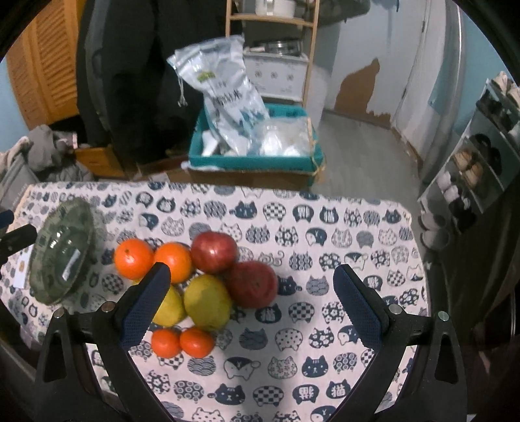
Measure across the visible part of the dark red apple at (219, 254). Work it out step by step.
Physical span ≈ 6.6 cm
Endpoints: (191, 249), (237, 257)
Apparent span = √((237 − 191)² + (257 − 249)²) = 47 px
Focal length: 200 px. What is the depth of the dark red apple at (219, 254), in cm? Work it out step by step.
Depth = focal length × physical span / apparent span = 200 × 6.6 / 47 = 28.1 cm
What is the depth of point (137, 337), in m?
0.066
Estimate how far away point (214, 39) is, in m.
0.381
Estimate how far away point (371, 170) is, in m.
1.040
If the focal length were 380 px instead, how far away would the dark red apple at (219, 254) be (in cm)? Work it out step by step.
Depth = focal length × physical span / apparent span = 380 × 6.6 / 47 = 53.4 cm
